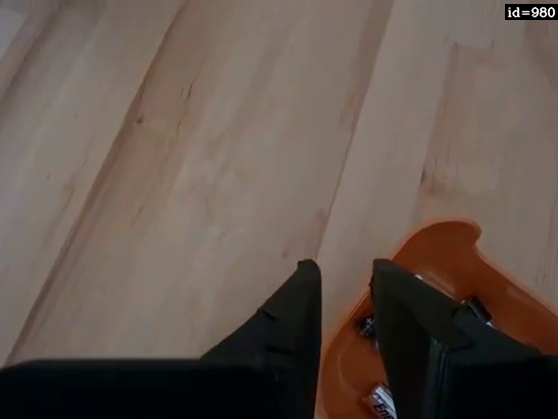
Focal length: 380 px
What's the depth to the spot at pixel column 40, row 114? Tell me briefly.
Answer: Depth: 24.2 centimetres.
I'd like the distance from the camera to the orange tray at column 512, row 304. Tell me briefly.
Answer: That's 17.7 centimetres.
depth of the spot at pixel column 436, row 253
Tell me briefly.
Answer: It's 17.8 centimetres away.
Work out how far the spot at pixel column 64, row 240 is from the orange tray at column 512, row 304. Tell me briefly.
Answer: About 24.1 centimetres, straight-line.
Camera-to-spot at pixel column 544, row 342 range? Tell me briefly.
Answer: It's roughly 17.8 centimetres from the lens.
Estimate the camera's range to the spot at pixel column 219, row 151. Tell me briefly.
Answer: Looks like 23.1 centimetres.
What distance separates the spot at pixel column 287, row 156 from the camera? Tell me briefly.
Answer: Approximately 22.9 centimetres.
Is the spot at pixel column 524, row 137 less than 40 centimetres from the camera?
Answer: yes
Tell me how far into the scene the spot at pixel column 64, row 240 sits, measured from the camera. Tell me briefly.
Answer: Around 21.9 centimetres.
